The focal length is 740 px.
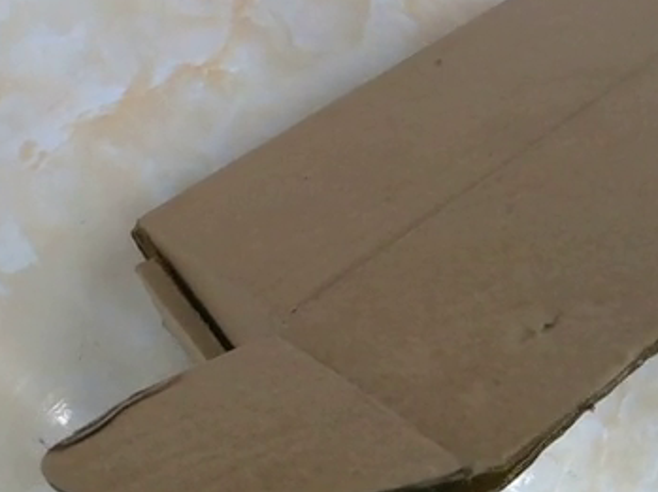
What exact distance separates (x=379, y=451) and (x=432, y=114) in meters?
0.112

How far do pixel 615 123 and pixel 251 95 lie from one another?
0.137 metres

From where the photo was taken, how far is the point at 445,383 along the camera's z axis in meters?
0.097

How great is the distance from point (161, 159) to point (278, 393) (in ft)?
0.495

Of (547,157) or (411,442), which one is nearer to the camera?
(411,442)

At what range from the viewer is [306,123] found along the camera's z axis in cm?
21.7

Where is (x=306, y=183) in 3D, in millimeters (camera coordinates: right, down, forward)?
(-5, -14, 173)

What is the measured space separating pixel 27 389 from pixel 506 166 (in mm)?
153

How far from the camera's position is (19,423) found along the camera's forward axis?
0.210 meters

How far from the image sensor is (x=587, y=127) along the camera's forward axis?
0.466ft

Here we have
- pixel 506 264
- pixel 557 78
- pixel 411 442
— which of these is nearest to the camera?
pixel 411 442

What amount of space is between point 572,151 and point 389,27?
0.146 m

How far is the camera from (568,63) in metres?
0.173

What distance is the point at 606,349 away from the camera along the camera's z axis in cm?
9.4

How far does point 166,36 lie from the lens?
243 millimetres

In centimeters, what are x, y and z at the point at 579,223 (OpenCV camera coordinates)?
(3.9, -0.3, 11.7)

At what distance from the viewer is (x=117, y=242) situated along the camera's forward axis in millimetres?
227

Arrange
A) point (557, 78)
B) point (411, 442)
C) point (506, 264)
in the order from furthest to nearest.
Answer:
point (557, 78), point (506, 264), point (411, 442)

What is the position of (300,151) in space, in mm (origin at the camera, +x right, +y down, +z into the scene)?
(-8, -24, 196)

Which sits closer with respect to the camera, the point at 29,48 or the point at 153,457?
the point at 153,457

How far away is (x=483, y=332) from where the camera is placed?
4.08 inches

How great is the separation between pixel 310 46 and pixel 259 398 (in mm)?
181

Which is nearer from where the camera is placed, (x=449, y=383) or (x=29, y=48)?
(x=449, y=383)
